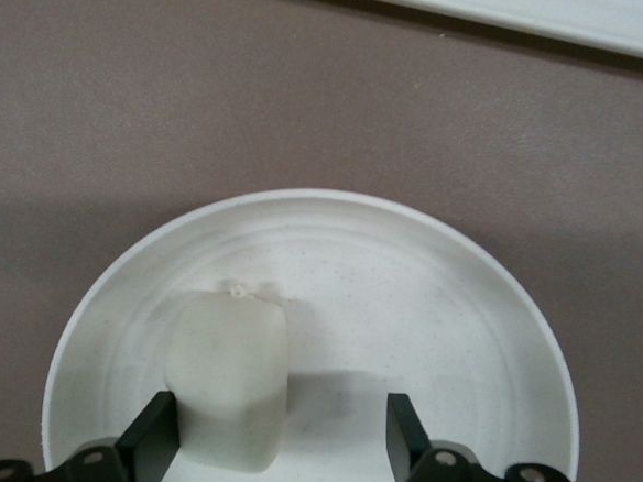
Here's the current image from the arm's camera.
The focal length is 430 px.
* **the plate at <398, 305> offset left or right of the fingertips:** right: 4.5 cm
* **the plate at <398, 305> approach-axis distance ahead of gripper:** 0.6 cm
